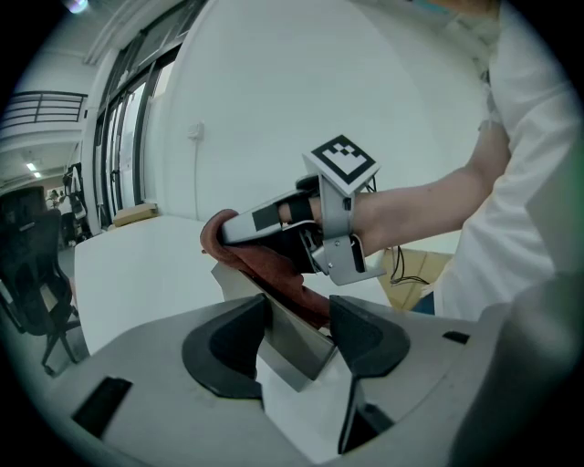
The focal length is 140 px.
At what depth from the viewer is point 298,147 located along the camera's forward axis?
21.07 inches

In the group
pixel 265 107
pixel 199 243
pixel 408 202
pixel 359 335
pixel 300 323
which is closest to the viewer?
pixel 359 335

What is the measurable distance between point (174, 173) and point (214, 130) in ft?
1.23

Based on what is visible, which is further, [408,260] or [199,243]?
[408,260]

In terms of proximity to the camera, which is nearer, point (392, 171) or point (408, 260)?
point (392, 171)

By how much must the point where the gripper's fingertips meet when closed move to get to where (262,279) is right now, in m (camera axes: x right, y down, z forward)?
(-0.040, -0.005, 0.022)

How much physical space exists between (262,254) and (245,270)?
0.03 meters

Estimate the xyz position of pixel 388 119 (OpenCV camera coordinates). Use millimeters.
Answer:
(419, -503, 436)

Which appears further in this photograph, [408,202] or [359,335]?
[408,202]

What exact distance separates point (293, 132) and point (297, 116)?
0.08 meters

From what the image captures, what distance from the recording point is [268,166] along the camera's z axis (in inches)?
22.81

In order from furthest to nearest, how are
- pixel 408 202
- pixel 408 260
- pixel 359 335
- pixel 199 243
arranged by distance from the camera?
pixel 408 260 → pixel 199 243 → pixel 408 202 → pixel 359 335

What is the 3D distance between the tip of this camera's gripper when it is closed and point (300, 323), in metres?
0.03

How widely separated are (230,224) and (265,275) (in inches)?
2.52

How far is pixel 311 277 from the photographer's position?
0.32 metres

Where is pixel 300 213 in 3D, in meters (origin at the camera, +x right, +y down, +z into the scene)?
(0.006, -0.017, 0.132)

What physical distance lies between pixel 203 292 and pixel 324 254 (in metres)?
0.26

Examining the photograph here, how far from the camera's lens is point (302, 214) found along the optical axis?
0.432ft

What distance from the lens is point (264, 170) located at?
0.59m

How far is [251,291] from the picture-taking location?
110mm

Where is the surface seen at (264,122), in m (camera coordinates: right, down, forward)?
(-0.136, -0.496, 0.522)

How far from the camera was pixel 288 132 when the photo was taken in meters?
0.52

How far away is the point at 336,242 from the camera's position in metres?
0.13

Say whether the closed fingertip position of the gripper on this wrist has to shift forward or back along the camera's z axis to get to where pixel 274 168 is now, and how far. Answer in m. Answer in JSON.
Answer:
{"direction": "forward", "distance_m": 0.468}

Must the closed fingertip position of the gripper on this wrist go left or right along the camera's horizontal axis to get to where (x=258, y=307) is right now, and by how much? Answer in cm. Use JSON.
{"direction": "left", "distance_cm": 3.2}

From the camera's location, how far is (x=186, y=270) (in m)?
0.28

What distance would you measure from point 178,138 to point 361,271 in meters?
1.07
